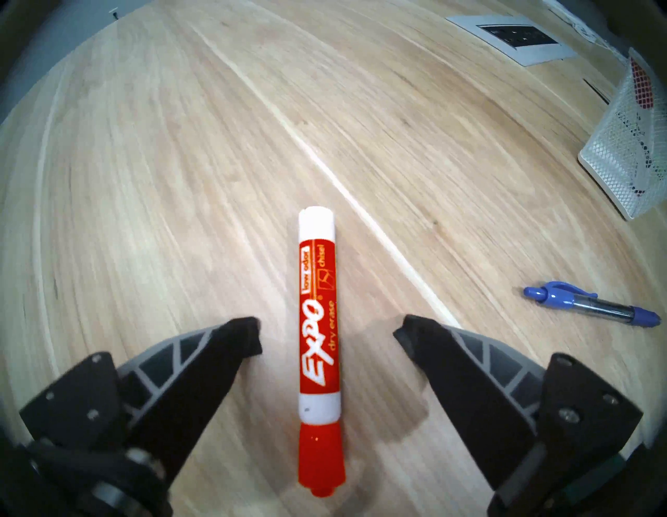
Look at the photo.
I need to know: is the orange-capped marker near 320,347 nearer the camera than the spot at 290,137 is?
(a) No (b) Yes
b
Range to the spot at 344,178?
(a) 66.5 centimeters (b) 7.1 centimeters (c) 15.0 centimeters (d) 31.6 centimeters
c
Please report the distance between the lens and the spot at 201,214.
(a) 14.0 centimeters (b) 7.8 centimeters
a
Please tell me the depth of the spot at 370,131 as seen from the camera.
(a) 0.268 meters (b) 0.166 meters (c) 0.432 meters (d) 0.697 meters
b
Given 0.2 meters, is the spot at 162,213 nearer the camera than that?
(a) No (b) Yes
b
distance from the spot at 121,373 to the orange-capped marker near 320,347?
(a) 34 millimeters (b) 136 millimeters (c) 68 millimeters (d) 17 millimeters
c
